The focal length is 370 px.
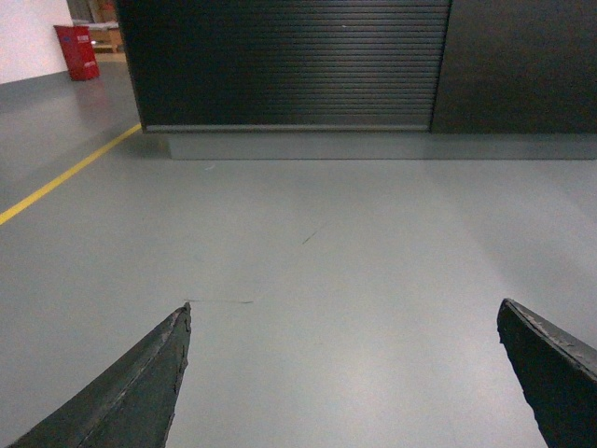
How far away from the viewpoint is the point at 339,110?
170.0cm

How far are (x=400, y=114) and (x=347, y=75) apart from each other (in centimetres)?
29.9

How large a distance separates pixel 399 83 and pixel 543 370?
173.0 centimetres

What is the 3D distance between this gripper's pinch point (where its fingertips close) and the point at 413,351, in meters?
0.820

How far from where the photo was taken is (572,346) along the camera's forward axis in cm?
8.9

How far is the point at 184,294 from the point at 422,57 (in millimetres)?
1346

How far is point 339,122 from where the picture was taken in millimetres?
1727

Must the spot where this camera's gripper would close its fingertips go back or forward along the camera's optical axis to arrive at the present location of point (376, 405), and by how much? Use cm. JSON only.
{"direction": "forward", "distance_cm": 63.5}

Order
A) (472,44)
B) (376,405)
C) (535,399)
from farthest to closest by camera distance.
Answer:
(472,44), (376,405), (535,399)

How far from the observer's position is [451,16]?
1493 millimetres

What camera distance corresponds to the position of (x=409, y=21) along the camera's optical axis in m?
1.514

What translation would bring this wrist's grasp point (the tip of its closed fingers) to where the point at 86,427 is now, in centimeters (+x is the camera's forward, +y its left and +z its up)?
(-3.8, 4.6, -1.0)

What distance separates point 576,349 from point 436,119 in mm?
1775

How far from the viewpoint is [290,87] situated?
1.658m

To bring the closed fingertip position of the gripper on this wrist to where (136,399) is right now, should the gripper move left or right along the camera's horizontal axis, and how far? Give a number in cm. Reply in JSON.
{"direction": "left", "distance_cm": 4.2}

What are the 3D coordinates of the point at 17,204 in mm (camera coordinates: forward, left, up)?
(1476, 1144, 105)

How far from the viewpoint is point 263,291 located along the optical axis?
1022mm

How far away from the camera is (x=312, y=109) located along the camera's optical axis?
170.4 cm

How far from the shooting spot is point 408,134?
1.796 metres

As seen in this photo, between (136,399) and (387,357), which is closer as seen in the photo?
(136,399)

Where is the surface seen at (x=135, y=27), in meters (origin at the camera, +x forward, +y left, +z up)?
(1.565, 0.716, 0.857)

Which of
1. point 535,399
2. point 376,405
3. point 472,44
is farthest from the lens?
point 472,44

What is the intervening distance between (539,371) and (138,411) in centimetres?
8.4

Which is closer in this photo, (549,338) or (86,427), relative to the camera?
(86,427)

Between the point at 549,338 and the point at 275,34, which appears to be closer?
the point at 549,338

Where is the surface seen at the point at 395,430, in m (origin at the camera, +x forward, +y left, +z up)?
(0.693, -0.166, -0.371)

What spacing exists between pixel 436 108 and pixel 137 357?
1.802 metres
